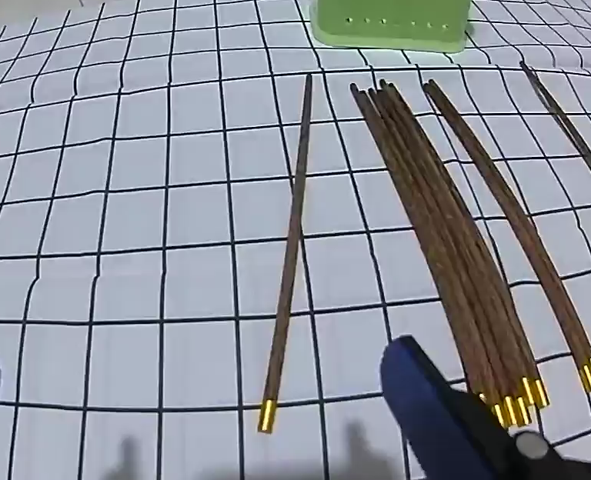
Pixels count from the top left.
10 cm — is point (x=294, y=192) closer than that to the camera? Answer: No.
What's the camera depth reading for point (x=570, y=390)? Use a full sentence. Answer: Looking through the camera, point (x=570, y=390) is about 22.9 cm away.
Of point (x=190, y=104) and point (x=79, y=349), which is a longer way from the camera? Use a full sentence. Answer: Measured from the camera, the farther of point (x=190, y=104) and point (x=79, y=349) is point (x=190, y=104).
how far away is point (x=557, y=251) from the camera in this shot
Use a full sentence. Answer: Along the camera's viewing axis, point (x=557, y=251) is 27.8 cm out.
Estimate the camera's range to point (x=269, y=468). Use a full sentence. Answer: Point (x=269, y=468) lies at roughly 20.8 cm from the camera.
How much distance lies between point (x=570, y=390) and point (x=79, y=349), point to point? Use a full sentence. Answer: A string stretched from point (x=570, y=390) to point (x=79, y=349) would measure 27.6 cm.
